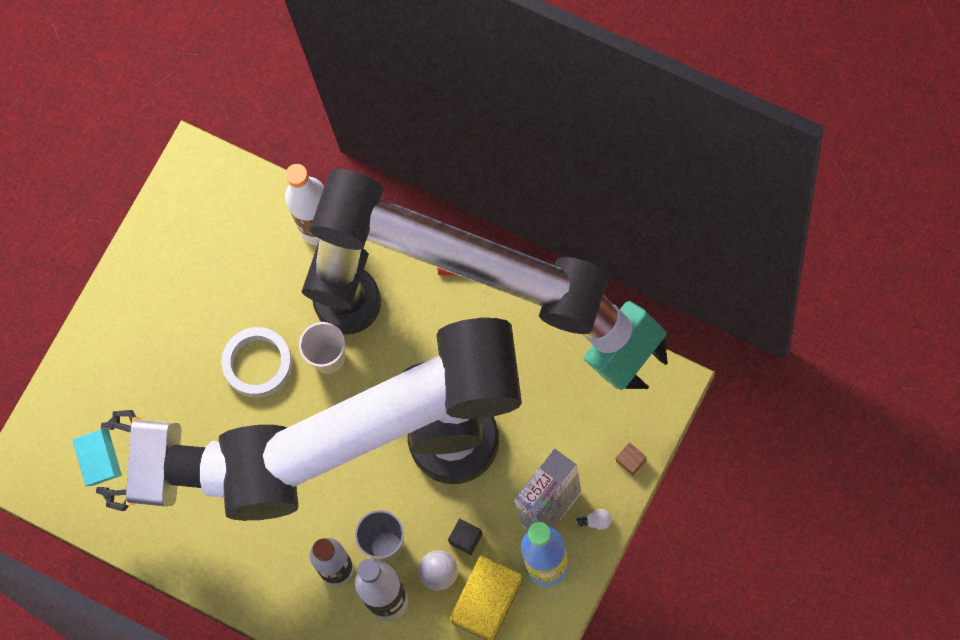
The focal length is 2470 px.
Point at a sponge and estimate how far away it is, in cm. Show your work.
Pixel: (486, 598)
Edges: (470, 631), (502, 565)
Apparent size = √((502 − 470)² + (631 − 565)²) = 73 px
True size ≈ 10.4 cm
Distance = focal length × true size ÷ apparent size = 2470 × 10.4 ÷ 73 = 351.9 cm
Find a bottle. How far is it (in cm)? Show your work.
Pixel: (544, 555)
Edges: (524, 559), (565, 549)
Apparent size = √((565 − 524)² + (559 − 549)²) = 42 px
True size ≈ 5.8 cm
Distance = focal length × true size ÷ apparent size = 2470 × 5.8 ÷ 42 = 341.1 cm
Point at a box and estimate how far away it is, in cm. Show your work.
Pixel: (97, 457)
Edges: (90, 433), (103, 481)
Apparent size = √((103 − 90)² + (481 − 433)²) = 50 px
True size ≈ 7.0 cm
Distance = focal length × true size ÷ apparent size = 2470 × 7.0 ÷ 50 = 345.8 cm
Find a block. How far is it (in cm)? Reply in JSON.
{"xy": [465, 536], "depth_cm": 353.1}
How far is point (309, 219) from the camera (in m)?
3.600
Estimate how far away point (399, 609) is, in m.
3.502
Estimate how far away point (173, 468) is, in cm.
339.1
